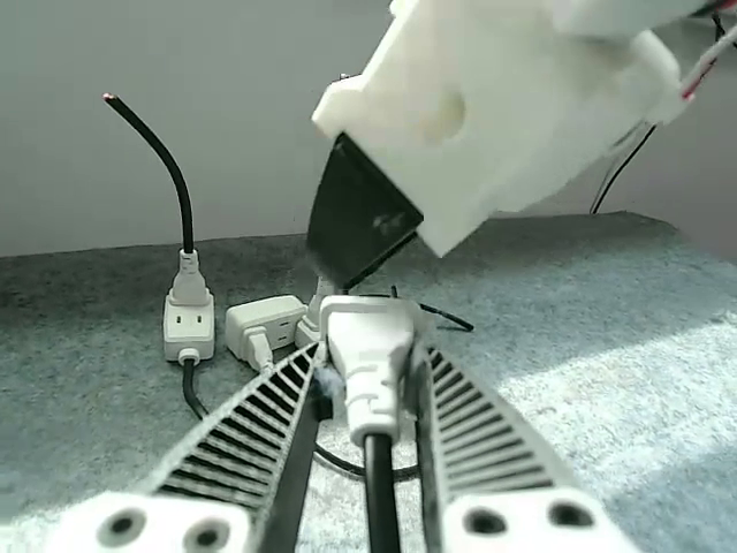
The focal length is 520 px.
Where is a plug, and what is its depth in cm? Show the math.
Position in the image: (190, 302)
Endpoints: (188, 254), (188, 348)
Size in pixels = 348 - 254 = 94 px
Real size: about 5.6 cm
Distance = focal length * real size / size in pixels = 520 * 5.6 / 94 = 31.0 cm
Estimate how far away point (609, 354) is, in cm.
39.5
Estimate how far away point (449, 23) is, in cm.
10.3
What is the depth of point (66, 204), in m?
0.377
